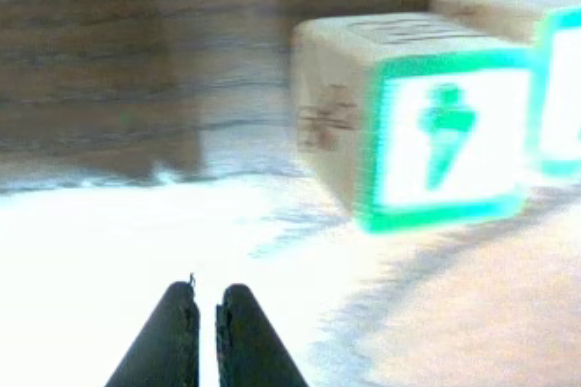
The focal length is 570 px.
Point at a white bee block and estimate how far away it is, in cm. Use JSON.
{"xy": [409, 85], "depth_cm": 8.5}
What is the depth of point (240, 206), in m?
0.12
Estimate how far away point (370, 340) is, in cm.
14.3
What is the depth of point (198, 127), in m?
0.11
